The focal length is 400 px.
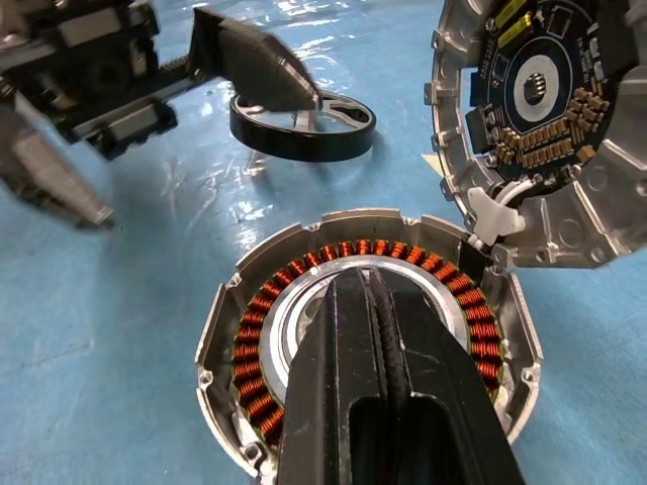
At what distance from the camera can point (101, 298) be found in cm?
18.2

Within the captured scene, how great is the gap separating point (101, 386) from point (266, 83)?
0.129 m

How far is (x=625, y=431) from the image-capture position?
11.6 cm

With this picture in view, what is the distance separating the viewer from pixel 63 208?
10.6cm

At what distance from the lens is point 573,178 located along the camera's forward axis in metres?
0.091

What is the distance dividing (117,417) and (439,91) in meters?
0.159

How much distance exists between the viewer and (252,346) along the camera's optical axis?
12.0 centimetres

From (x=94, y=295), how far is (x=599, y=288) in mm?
213

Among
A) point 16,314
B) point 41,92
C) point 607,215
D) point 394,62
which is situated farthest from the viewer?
point 394,62

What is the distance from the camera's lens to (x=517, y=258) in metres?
0.111

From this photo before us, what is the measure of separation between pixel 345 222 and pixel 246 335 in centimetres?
5.3

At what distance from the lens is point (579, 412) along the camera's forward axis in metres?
0.121

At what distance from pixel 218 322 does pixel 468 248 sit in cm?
8.2

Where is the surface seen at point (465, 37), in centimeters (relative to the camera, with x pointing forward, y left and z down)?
(11.8, -4.4, -6.2)

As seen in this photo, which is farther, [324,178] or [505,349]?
[324,178]

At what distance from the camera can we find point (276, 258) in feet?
0.471

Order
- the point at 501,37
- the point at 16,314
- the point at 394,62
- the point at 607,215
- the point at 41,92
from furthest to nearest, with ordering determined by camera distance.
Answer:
the point at 394,62
the point at 16,314
the point at 41,92
the point at 501,37
the point at 607,215

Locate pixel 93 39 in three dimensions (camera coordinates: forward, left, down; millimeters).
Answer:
(143, 81, -74)

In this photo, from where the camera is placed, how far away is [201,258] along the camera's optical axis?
0.192m

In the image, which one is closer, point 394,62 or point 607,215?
point 607,215

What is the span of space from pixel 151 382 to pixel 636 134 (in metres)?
0.159

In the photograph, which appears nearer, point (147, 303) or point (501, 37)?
point (501, 37)

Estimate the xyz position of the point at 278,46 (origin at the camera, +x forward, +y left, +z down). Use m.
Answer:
(0.141, 0.014, -0.070)
